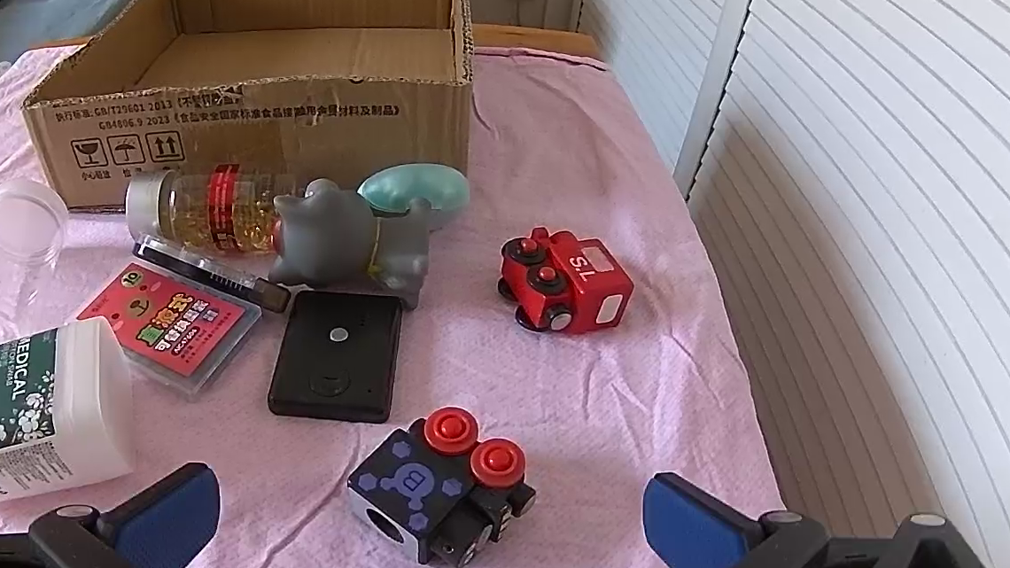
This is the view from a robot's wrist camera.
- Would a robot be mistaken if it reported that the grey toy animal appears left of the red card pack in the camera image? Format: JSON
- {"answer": "yes"}
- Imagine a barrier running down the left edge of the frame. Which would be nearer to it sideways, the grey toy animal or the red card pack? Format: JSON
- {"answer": "the red card pack"}
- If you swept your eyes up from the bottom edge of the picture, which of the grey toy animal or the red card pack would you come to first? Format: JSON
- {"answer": "the red card pack"}
